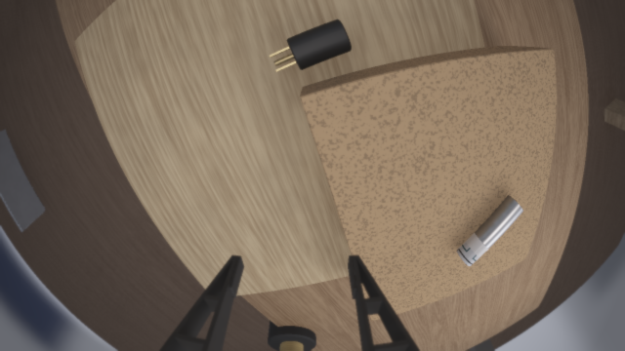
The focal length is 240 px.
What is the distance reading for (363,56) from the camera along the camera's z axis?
18.6cm

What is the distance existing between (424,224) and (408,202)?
0.029 metres

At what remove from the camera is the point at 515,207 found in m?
0.150

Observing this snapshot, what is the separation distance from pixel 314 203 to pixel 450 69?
178 mm

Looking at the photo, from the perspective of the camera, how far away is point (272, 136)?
8.53 inches

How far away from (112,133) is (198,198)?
13.3 centimetres

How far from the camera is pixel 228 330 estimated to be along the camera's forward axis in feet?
4.869

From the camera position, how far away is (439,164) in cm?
15.2

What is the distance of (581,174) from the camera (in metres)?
0.243

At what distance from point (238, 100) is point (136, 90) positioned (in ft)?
0.383

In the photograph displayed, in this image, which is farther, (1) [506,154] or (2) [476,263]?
(2) [476,263]

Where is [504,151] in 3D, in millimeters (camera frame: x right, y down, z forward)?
(151, -19, 148)

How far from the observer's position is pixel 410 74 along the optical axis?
0.414 ft

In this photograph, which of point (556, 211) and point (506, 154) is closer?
point (506, 154)

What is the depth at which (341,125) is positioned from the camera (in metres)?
0.140

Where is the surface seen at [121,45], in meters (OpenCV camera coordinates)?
(-0.196, -0.134, 0.167)

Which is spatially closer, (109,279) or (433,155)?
(433,155)
